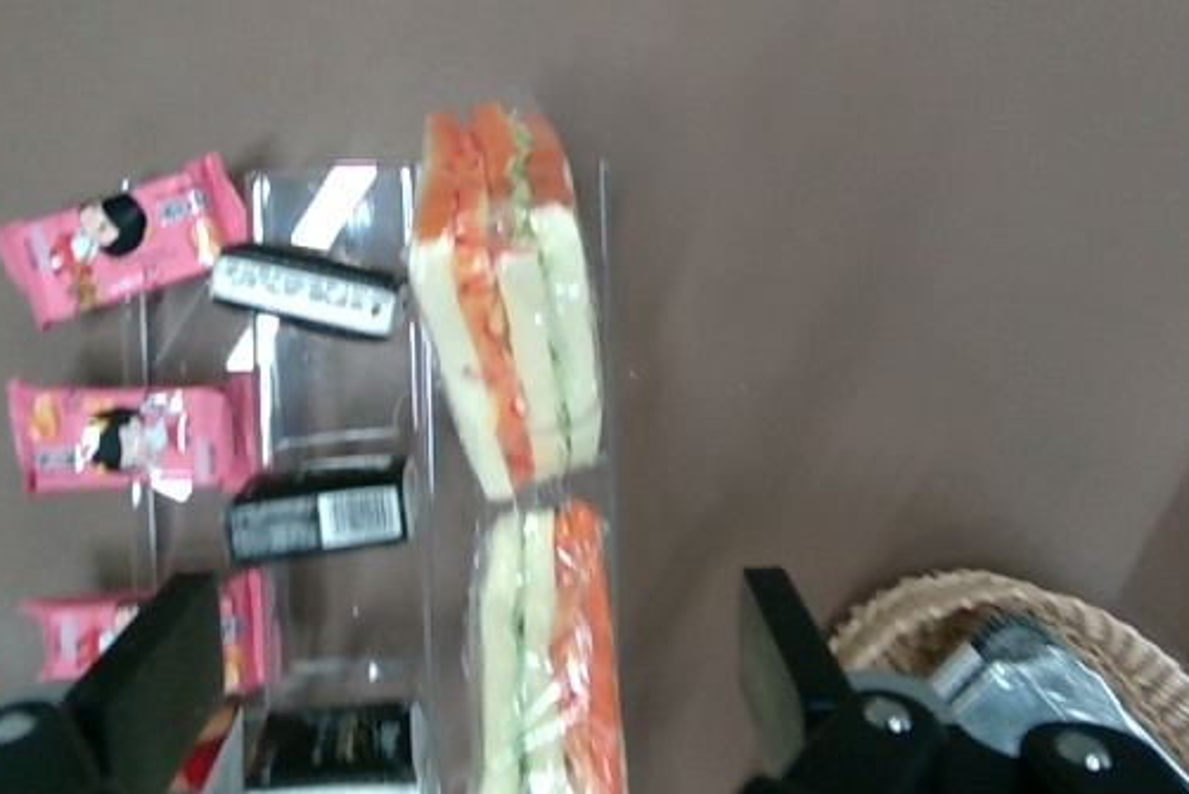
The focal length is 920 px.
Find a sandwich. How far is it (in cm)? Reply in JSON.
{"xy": [500, 283], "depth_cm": 27.1}
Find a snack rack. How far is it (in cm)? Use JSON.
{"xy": [370, 622], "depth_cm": 51.4}
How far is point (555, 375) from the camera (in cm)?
31.3
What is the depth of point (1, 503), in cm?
50.3
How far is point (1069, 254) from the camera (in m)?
0.535
